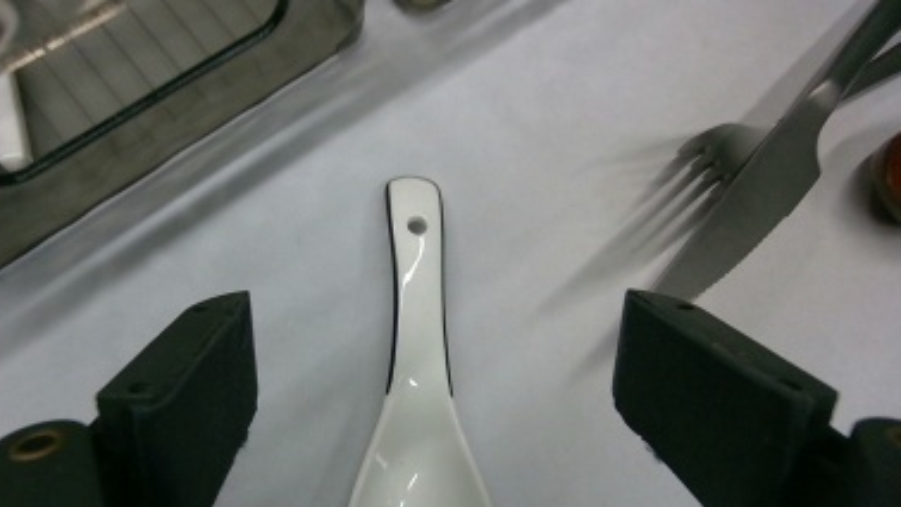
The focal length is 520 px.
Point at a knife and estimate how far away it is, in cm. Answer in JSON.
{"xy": [768, 186], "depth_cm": 16.5}
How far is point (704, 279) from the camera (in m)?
0.149
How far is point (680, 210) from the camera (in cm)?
18.0
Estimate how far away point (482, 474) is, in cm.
15.2
